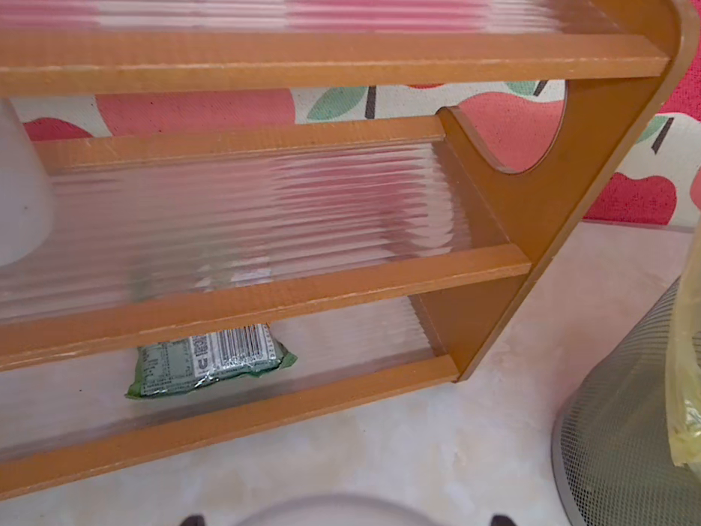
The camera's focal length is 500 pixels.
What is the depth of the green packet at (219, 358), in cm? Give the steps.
Real size ≈ 10.9 cm
Edges: (134, 376), (284, 346)
Size in the image = √((284 - 134)² + (376 - 346)²) = 153 px
Depth = focal length × real size / size in the image = 500 × 10.9 / 153 = 35.6 cm
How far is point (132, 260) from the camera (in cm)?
27.2
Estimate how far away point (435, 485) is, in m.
0.382
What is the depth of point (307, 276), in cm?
28.2
